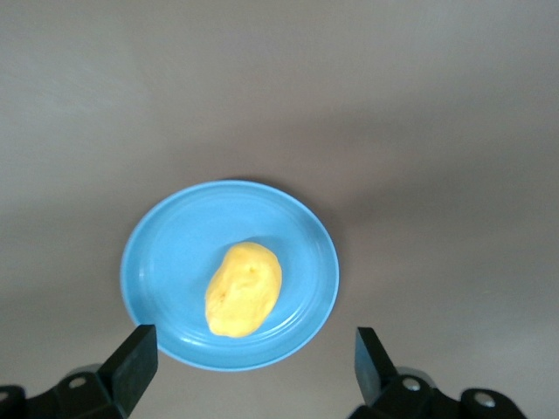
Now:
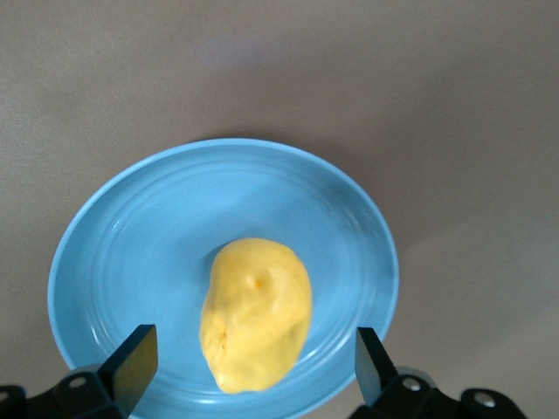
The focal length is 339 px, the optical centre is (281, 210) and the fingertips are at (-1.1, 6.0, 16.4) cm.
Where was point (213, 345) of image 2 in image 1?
[215, 299]
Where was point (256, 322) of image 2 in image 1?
[245, 291]
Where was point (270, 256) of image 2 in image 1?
[262, 256]
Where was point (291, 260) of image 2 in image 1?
[274, 262]
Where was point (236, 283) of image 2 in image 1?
[239, 266]
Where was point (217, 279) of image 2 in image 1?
[228, 261]
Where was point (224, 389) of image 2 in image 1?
[211, 329]
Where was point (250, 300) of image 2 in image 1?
[244, 278]
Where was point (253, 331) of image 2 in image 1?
[242, 296]
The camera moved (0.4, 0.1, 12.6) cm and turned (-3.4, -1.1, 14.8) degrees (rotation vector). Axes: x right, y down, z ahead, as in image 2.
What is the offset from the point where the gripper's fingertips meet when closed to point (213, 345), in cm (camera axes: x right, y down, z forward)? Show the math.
Match in image 1: (215, 299)
Lens distortion: small
With the camera's turn undone = (215, 299) rotated by (3.4, 1.1, -14.8) degrees = (244, 291)
Shift in y = 291 − 345 = -54 px
Pixels from centre = 291 − 210 = 81 px
Depth = (focal length × move down − pixels from centre × move ahead) ÷ shift = (339 × 0.1 − 81 × 12.6) ÷ (-54) = (33.9 − 1020.6) ÷ (-54) = -986.7 ÷ (-54) = 18.3 cm
Right of the camera = (x − centre x) × depth ÷ focal length = (213 − 281) × 18.3 ÷ 339 = -3.7 cm
Down from the camera = (y − centre y) × depth ÷ focal length = (345 − 210) × 18.3 ÷ 339 = 7.3 cm
From the fingertips = (right, down, depth) − fingertips = (-3.7, 7.3, 18.3) − (-1.1, 6.0, 16.4) = (-2.6, 1.3, 1.9) cm
Between the fingers? no
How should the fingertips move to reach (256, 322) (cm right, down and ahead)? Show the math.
Match in image 1: (245, 291)
Lens distortion: small
With the camera's turn undone = (245, 291) rotated by (3.4, 1.1, -14.8) degrees = (271, 276)
Shift in y = 276 − 322 = -46 px
Pixels from centre = 276 − 210 = 66 px
Depth = (focal length × move down − pixels from centre × move ahead) ÷ shift = (339 × 0.1 − 66 × 12.6) ÷ (-46) = (33.9 − 831.6) ÷ (-46) = -797.7 ÷ (-46) = 17.3 cm
Right of the camera = (x − centre x) × depth ÷ focal length = (256 − 281) × 17.3 ÷ 339 = -1.3 cm
Down from the camera = (y − centre y) × depth ÷ focal length = (322 − 210) × 17.3 ÷ 339 = 5.7 cm
From the fingertips = (right, down, depth) − fingertips = (-1.3, 5.7, 17.3) − (-1.1, 6.0, 16.4) = (-0.2, -0.3, 0.9) cm
Between the fingers? maybe
